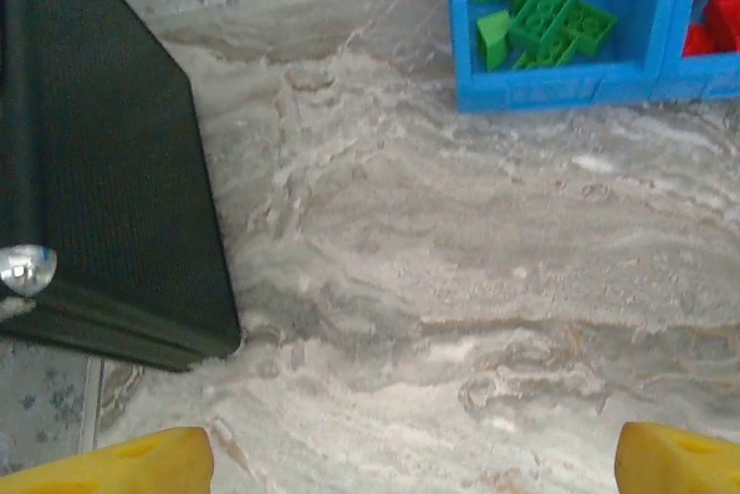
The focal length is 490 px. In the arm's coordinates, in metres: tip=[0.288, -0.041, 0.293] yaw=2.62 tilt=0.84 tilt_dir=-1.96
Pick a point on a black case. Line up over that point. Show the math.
Black case: pixel (101, 181)
Going straight down, the gripper lands at: (466, 461)
Offset right in the picture ≈ -0.190 m
Offset up in the picture ≈ 0.144 m
Picture right, in the arm's axes = (cos(yaw), sin(yaw)) = (cos(2.62), sin(2.62)) = (-0.867, 0.498)
Picture up, in the arm's axes = (-sin(yaw), cos(yaw)) = (-0.498, -0.867)
Move = offset right × picture right + offset up × picture up = -0.190 × (-0.867, 0.498) + 0.144 × (-0.498, -0.867) = (0.093, -0.219) m
New position = tip + move = (0.288, -0.041) + (0.093, -0.219) = (0.381, -0.260) m
Distance to move = √(0.093² + (-0.219)²) = 0.238 m
Lined up to begin with (within 0.02 m)? 0.238 ≥ 0.02, so no
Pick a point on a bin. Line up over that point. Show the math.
Bin: pixel (560, 88)
Going straight down, the gripper lands at: (466, 461)
Offset right in the picture ≈ 0.088 m
Offset up in the picture ≈ 0.272 m
Picture right, in the arm's axes = (cos(yaw), sin(yaw)) = (cos(2.62), sin(2.62)) = (-0.867, 0.498)
Picture up, in the arm's axes = (-sin(yaw), cos(yaw)) = (-0.498, -0.867)
Move = offset right × picture right + offset up × picture up = 0.088 × (-0.867, 0.498) + 0.272 × (-0.498, -0.867) = (-0.212, -0.192) m
New position = tip + move = (0.288, -0.041) + (-0.212, -0.192) = (0.076, -0.233) m
Distance to move = √((-0.212)² + (-0.192)²) = 0.286 m
Lined up to begin with (within 0.02 m)? 0.286 ≥ 0.02, so no
